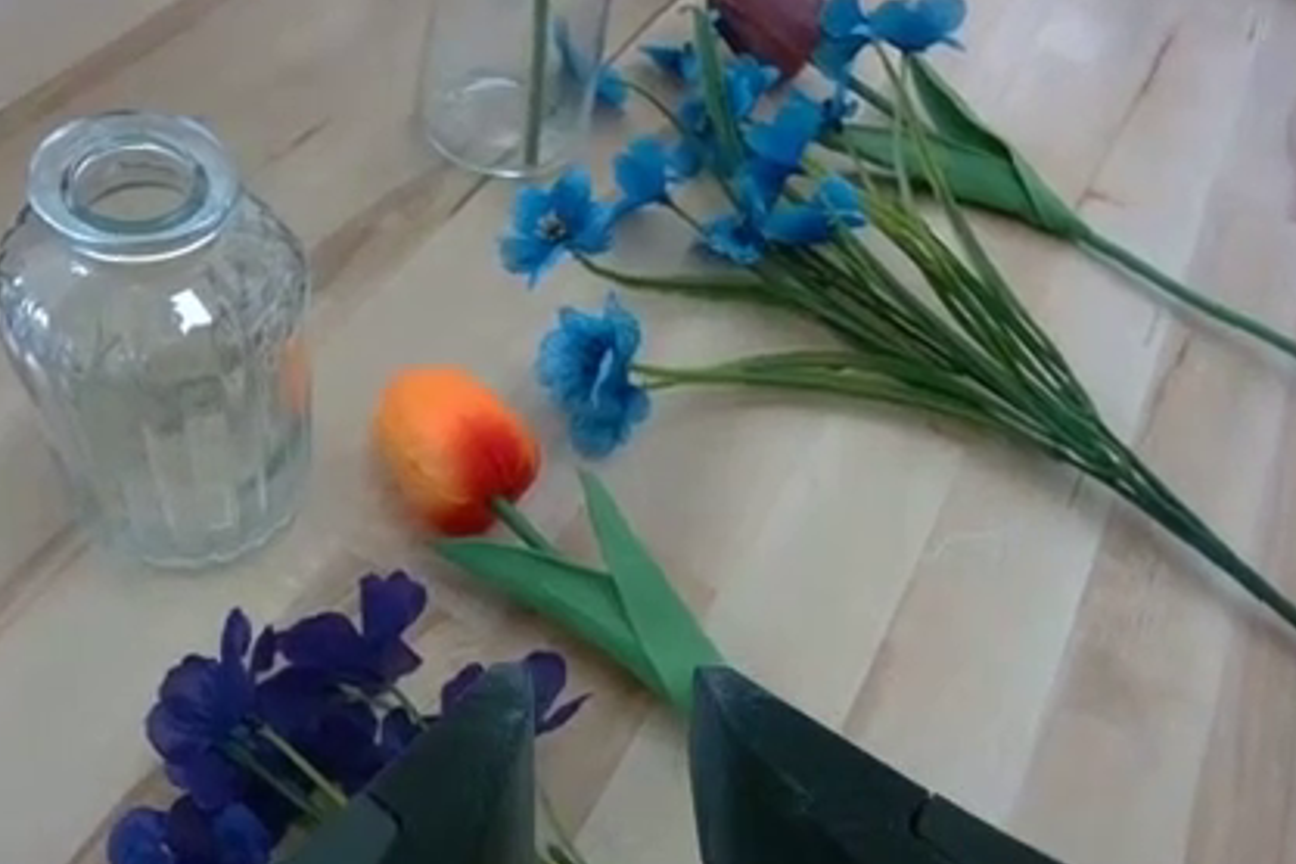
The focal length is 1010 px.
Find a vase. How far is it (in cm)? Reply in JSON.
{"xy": [511, 60], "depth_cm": 33.1}
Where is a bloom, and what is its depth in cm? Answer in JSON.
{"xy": [588, 352], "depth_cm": 26.8}
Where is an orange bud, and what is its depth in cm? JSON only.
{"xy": [458, 445], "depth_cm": 24.3}
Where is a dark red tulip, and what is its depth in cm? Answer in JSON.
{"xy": [781, 38], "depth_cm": 35.7}
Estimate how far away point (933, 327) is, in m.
0.31
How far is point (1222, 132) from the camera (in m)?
0.42
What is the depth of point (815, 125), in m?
0.33
